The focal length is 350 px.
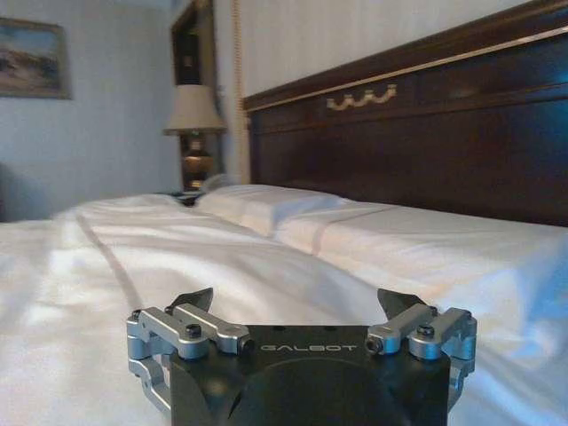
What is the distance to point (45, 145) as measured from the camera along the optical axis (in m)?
3.009

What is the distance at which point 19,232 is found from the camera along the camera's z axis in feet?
3.600

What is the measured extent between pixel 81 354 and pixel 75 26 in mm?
3606

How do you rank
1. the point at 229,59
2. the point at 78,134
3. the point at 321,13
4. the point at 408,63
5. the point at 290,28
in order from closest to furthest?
the point at 408,63 → the point at 321,13 → the point at 290,28 → the point at 229,59 → the point at 78,134

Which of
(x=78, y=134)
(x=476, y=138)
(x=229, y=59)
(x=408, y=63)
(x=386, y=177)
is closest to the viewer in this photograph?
(x=476, y=138)

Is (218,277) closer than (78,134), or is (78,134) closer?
(218,277)

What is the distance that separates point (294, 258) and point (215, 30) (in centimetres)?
247.8

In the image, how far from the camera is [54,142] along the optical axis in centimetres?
303.9

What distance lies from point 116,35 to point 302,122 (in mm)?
2537

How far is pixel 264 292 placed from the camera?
1.144 feet

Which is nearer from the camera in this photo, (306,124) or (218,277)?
(218,277)

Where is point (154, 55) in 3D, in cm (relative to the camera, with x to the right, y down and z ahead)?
(-122.3, -156.2, 336.3)

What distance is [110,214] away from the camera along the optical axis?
99.3cm

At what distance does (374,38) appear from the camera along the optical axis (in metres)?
1.266

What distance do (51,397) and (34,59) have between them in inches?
139.05

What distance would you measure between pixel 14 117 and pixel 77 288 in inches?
126.22

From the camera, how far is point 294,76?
171.9 centimetres

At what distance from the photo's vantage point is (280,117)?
70.91 inches

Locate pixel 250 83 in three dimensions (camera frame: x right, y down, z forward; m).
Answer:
(-0.181, -0.804, 2.115)

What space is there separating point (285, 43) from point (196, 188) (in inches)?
44.93

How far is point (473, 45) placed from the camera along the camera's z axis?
3.031 ft

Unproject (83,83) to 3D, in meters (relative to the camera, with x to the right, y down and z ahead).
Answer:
(-1.765, -1.185, 3.093)

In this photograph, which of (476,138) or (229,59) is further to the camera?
(229,59)
